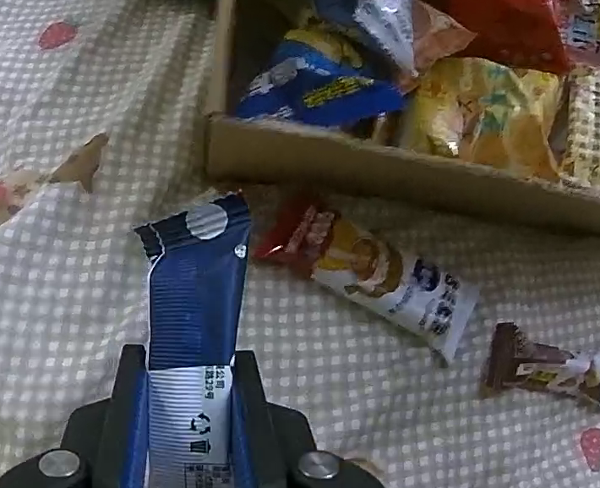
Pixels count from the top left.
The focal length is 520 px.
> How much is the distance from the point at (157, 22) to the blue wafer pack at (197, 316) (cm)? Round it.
Just about 23 centimeters.
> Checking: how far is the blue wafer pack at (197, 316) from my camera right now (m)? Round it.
Looks like 0.11 meters.
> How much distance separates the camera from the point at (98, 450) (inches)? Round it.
Looks like 3 inches.
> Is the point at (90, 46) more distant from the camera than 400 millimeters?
no
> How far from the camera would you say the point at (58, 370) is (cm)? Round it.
It's roughly 18 centimeters from the lens.
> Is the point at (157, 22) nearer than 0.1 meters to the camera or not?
no
